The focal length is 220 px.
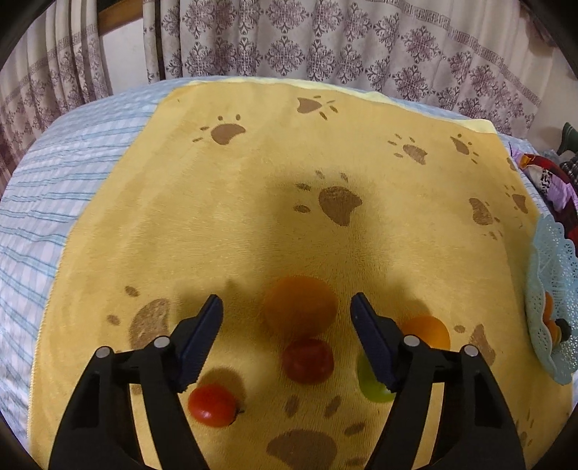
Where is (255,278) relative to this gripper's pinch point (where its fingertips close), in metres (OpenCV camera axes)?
(-0.020, -0.009, 0.010)

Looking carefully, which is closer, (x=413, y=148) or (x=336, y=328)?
(x=336, y=328)

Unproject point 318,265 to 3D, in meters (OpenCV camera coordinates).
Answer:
(0.022, 0.018, 0.150)

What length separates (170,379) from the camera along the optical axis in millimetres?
57

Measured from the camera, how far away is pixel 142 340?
10.8 centimetres

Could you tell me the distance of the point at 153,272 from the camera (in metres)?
0.133

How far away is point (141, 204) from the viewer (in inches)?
6.47

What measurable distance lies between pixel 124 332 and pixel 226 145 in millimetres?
198

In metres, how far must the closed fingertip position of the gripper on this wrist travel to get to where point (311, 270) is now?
0.028

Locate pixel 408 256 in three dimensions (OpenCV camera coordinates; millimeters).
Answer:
(98, 14, 159)

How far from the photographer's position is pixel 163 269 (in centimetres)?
13.5

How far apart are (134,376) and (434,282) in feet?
0.654

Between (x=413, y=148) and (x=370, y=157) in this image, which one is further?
(x=413, y=148)

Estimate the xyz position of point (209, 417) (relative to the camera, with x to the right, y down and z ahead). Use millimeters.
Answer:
(-39, 91, 81)

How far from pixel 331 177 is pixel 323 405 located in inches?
7.23

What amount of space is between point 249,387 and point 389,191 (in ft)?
0.662

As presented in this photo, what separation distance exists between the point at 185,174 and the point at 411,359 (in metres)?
0.215

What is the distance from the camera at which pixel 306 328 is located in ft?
0.362

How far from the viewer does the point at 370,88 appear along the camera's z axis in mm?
538

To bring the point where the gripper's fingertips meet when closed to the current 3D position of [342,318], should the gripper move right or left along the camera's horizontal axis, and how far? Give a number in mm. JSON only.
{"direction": "right", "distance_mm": 36}

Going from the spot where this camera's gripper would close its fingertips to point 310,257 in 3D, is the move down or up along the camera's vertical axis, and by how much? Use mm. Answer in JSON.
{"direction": "up", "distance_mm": 22}

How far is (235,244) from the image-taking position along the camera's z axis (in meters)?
0.152

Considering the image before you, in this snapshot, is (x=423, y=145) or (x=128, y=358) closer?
(x=128, y=358)

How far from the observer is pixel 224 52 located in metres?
0.497

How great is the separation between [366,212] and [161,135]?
0.837 feet

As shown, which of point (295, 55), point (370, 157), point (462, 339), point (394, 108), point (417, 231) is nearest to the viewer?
point (462, 339)

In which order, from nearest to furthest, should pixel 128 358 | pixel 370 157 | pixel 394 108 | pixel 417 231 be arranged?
pixel 128 358 < pixel 417 231 < pixel 370 157 < pixel 394 108
